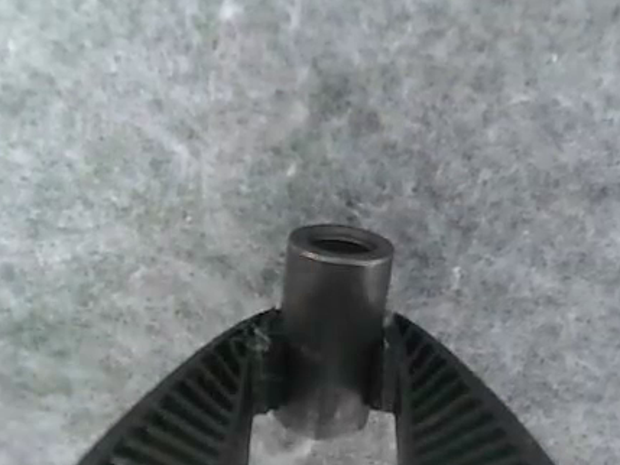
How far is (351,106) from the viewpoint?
0.399 ft

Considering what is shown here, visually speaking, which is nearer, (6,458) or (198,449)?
(198,449)

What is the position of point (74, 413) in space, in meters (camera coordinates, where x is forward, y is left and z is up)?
(0.142, 0.049, -0.038)

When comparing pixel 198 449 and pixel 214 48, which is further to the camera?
pixel 214 48

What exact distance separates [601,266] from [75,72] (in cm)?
10.7

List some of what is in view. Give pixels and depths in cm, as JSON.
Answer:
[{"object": "upright dark sleeve", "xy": [334, 290], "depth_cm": 10.9}]

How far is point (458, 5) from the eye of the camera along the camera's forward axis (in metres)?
0.12

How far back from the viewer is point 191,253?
13.1cm

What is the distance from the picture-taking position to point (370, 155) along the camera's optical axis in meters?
0.12

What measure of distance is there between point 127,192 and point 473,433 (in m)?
0.08

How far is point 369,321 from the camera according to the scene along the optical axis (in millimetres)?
113

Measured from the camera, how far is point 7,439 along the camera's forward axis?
14.4cm

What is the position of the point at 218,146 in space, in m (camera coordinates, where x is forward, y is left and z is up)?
(0.126, 0.017, 0.016)

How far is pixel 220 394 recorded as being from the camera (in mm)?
106

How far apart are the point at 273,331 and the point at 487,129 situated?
0.180 feet

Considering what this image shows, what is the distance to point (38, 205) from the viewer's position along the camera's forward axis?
133 mm

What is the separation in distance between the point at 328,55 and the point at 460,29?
2.4 centimetres
